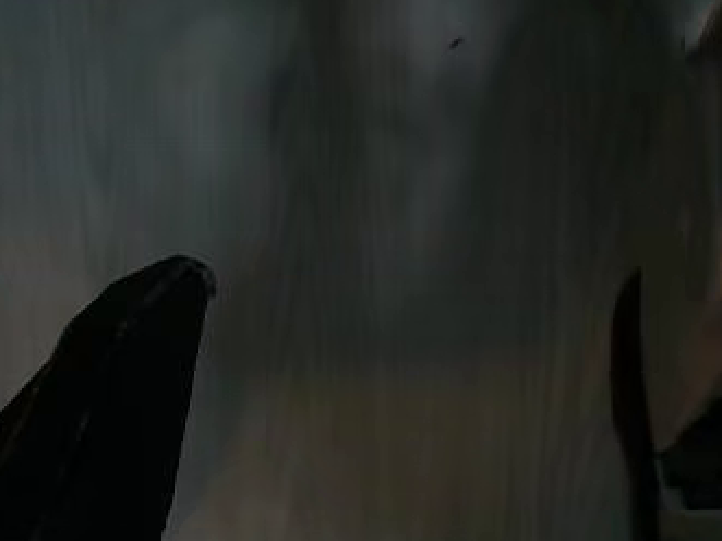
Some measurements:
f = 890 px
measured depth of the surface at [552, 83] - 469 mm
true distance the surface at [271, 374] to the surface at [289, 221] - 92 mm
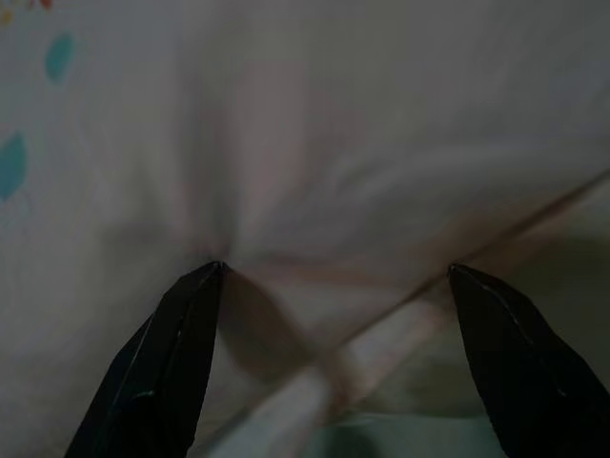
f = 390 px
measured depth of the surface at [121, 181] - 104 mm
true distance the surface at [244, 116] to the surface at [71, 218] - 58 mm
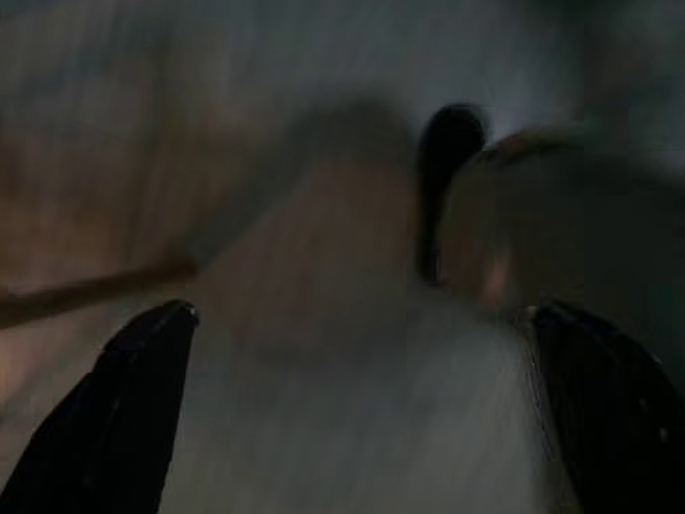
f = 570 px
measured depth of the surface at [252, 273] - 615 mm
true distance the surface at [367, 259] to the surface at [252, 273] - 126 mm
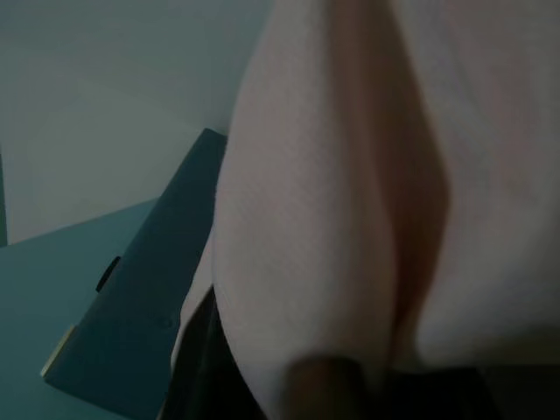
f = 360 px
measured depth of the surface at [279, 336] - 58 mm
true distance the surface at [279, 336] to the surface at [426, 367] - 26 mm
